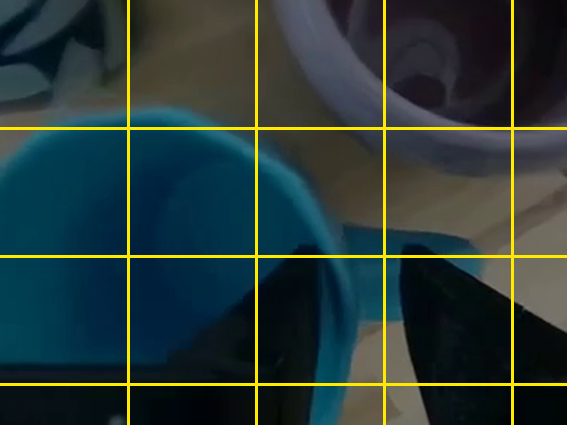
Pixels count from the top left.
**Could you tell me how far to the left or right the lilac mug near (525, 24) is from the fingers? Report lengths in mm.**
Right 63 mm.

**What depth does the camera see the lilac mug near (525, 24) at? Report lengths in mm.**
184 mm.

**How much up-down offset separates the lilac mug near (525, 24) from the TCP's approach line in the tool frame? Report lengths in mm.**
Up 47 mm.

